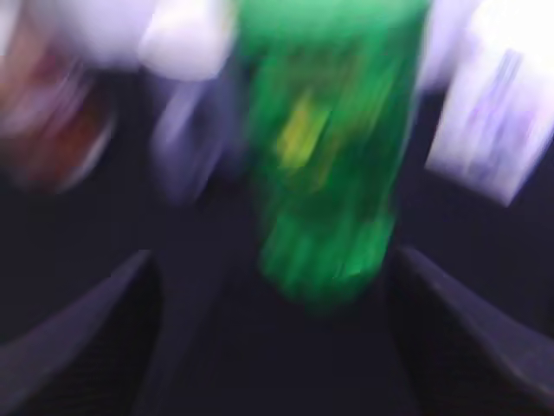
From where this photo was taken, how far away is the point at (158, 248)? 27.7 cm
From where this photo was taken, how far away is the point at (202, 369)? 23.9 cm
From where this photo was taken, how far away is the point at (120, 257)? 27.8 cm
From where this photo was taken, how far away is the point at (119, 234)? 28.6 cm
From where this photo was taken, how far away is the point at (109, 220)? 29.2 cm
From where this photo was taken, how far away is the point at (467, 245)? 24.5 cm
